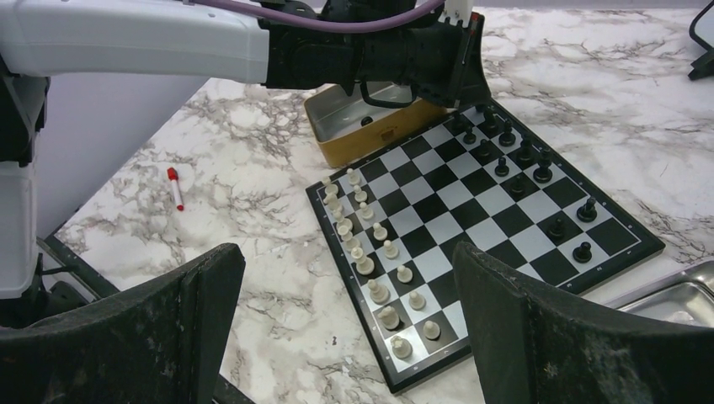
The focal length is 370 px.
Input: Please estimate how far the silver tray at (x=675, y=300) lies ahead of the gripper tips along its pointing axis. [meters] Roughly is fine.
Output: 0.05 meters along the approach axis.
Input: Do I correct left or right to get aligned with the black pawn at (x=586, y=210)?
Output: Going by the photo, right.
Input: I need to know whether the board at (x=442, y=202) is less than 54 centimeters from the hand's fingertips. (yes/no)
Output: Yes.
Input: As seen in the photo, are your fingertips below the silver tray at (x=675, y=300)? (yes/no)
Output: No.
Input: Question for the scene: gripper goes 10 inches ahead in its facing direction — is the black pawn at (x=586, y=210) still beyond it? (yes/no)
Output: No.
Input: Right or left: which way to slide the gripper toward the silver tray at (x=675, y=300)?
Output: That's right.
